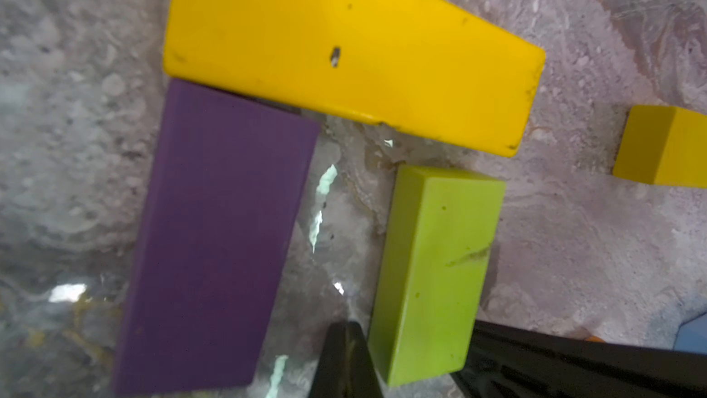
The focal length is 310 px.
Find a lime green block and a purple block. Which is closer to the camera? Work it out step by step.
Lime green block: pixel (446, 204), depth ≈ 8.3 cm
Purple block: pixel (234, 147), depth ≈ 5.9 cm
Compare the depths: 5.9 < 8.3
Closer: purple block
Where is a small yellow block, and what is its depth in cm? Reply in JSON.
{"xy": [674, 149], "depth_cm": 12.3}
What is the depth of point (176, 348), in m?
0.063
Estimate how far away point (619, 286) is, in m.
0.161
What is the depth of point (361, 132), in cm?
8.5
